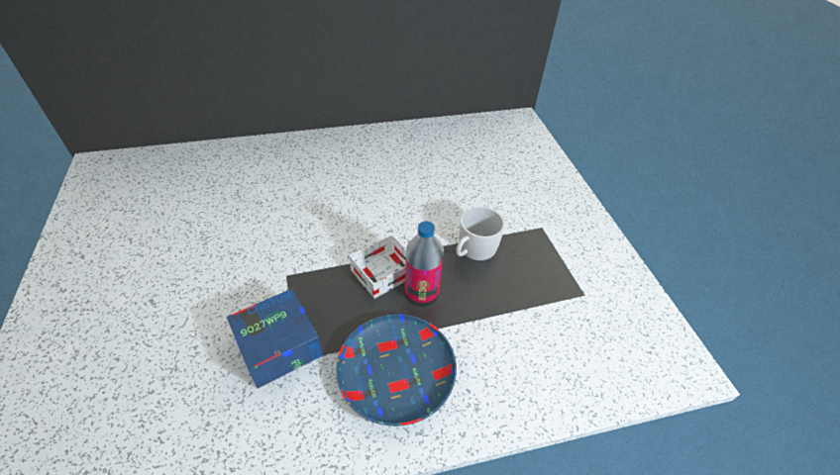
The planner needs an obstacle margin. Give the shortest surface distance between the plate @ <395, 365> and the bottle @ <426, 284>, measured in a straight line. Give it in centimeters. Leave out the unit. 4.3
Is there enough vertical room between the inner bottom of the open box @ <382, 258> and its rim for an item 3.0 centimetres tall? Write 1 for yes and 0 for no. 1
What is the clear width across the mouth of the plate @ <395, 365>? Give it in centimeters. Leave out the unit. 20.5
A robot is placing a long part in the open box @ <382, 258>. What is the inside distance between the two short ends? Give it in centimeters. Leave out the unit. 10.2
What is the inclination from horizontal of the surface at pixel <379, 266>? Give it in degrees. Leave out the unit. 0
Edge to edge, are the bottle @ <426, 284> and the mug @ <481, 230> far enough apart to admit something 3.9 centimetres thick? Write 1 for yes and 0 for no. 1
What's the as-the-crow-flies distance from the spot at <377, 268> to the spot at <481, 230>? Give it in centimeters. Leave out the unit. 25.9
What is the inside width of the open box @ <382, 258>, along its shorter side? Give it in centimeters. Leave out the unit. 8.8
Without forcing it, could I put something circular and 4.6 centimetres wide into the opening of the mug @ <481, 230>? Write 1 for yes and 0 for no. 1
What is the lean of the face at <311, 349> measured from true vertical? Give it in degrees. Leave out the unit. 0
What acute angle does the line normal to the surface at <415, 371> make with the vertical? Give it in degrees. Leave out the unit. 0
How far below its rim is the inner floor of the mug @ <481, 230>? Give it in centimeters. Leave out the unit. 7.7
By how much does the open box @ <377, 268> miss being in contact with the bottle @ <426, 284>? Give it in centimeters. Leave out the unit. 0.9
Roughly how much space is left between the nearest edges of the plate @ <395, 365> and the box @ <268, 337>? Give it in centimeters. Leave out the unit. 3.4
